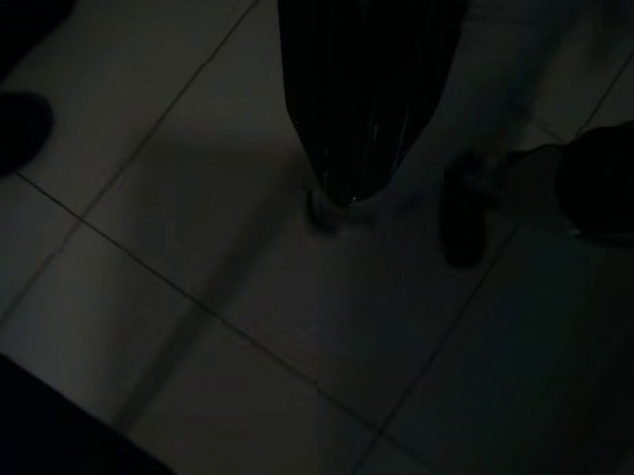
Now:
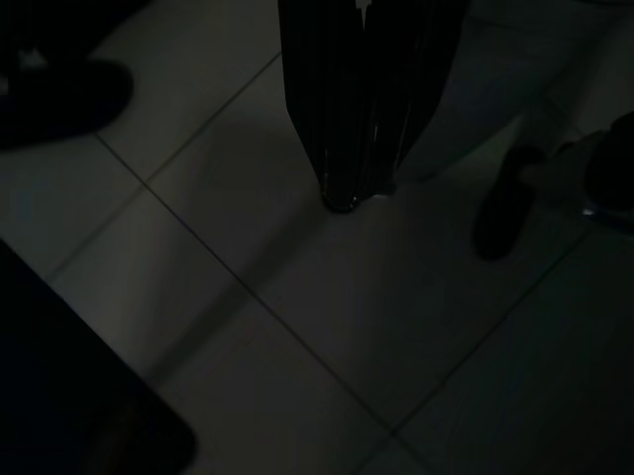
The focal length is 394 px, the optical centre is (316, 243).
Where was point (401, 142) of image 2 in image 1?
on the gripper
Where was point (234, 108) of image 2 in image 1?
[165, 124]
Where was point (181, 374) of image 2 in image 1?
[152, 415]
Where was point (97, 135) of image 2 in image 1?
[19, 173]
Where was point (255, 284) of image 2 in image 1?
[215, 305]
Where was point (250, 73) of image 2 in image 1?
[176, 86]
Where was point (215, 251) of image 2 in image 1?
[168, 277]
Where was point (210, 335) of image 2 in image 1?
[176, 368]
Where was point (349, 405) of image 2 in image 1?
[335, 414]
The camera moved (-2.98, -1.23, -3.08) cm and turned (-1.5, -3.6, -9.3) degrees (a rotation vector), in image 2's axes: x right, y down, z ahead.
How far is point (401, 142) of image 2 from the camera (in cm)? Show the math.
In image 1: it moves with the camera, so can't triangulate
Depth ≈ 7.8 cm
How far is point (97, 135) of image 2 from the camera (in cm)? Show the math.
In image 1: (19, 173)
Lens distortion: small
Corrected for the turn = (19, 173) rotated by (1.5, 3.6, 9.3) degrees = (69, 122)
Shift in x = 69 - 97 = -28 px
Pixels from centre = 69 - 316 = -247 px
Depth = (focal length × move right - pixels from centre × move ahead) / shift = (394 × (-2.98) - (-247) × (-3.08)) / (-28) = (-1174.12 - 760.76) / (-28) = -1934.88 / (-28) = 69.1 cm
